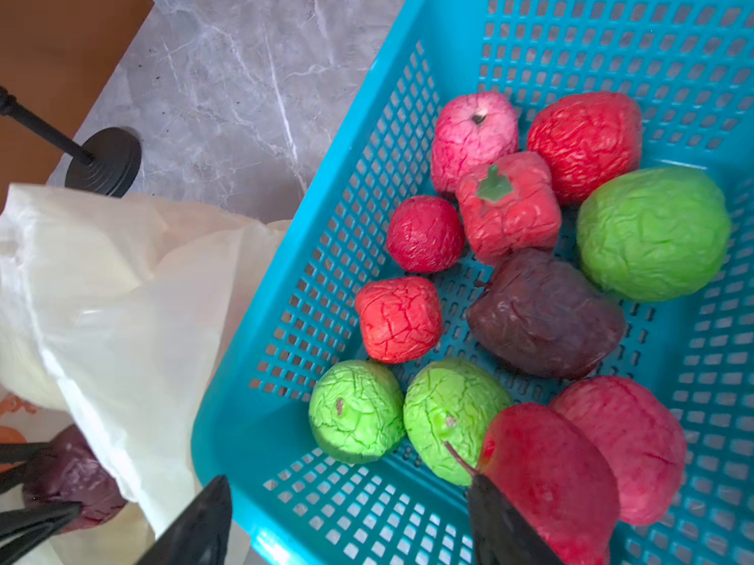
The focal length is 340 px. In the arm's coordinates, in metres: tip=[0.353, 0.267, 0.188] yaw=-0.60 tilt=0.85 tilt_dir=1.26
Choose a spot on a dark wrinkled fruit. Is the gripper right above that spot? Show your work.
Dark wrinkled fruit: at (544, 322)
Spot straight below the gripper: (422, 457)
Error right in the image ≈ 0.079 m
Error up in the image ≈ 0.071 m
Image right, in the arm's axes = (cos(yaw), sin(yaw)) = (cos(-0.60), sin(-0.60)) = (0.825, -0.565)
Image up, in the arm's axes = (-sin(yaw), cos(yaw)) = (0.565, 0.825)
Move = error right * image right + error up * image up = 0.079 * (0.825, -0.565) + 0.071 * (0.565, 0.825) = (0.105, 0.014) m
Goal = tip + move = (0.353, 0.267) + (0.105, 0.014) = (0.458, 0.281) m
Distance to move = sqrt(0.105^2 + 0.014^2) = 0.106 m
Lined up (within 0.02 m)? 0.106 >= 0.02, so no
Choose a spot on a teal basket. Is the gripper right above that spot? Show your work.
Teal basket: at (731, 71)
Spot straight below the gripper: (422, 457)
Error right in the image ≈ 0.200 m
Error up in the image ≈ 0.205 m
Image right, in the arm's axes = (cos(yaw), sin(yaw)) = (cos(-0.60), sin(-0.60)) = (0.825, -0.565)
Image up, in the arm's axes = (-sin(yaw), cos(yaw)) = (0.565, 0.825)
Move = error right * image right + error up * image up = 0.200 * (0.825, -0.565) + 0.205 * (0.565, 0.825) = (0.281, 0.056) m
Goal = tip + move = (0.353, 0.267) + (0.281, 0.056) = (0.634, 0.323) m
Distance to move = sqrt(0.281^2 + 0.056^2) = 0.287 m
Lined up (within 0.02 m)? 0.287 >= 0.02, so no
